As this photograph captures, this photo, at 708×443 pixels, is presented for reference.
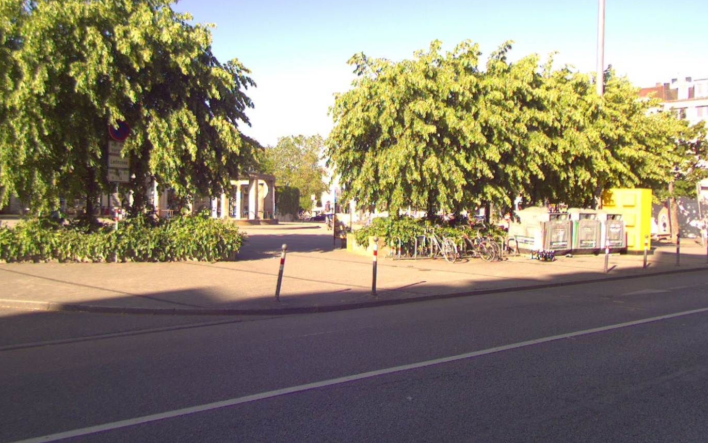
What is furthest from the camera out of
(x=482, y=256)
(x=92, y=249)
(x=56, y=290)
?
(x=482, y=256)

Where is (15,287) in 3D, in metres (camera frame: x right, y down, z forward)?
(-6.06, 1.14, 8.59)

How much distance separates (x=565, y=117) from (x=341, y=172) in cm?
869

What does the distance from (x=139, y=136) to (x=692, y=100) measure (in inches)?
3109

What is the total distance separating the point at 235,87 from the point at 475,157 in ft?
25.6

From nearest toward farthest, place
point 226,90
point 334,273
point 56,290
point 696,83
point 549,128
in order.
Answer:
point 56,290
point 334,273
point 226,90
point 549,128
point 696,83

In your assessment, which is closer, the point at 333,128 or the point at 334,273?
the point at 334,273

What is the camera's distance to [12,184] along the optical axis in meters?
11.6

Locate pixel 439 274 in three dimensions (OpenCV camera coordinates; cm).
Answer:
(195, 118, 1212)

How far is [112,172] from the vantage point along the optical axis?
1283 centimetres

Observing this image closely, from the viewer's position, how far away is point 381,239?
1622cm

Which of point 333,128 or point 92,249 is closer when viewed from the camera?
point 92,249

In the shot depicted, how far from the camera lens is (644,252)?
19.5m

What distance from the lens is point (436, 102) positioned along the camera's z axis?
1625cm

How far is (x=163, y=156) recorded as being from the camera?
498 inches

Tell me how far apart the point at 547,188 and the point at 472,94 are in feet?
19.5

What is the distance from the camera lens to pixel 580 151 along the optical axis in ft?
64.2

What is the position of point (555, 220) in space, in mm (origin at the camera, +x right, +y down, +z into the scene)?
(6729, -50, 17904)

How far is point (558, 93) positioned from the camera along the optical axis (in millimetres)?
19301

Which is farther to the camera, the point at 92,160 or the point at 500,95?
the point at 500,95

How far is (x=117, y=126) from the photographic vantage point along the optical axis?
12.9 m

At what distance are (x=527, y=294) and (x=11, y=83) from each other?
12049 mm

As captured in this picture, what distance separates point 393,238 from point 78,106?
966cm
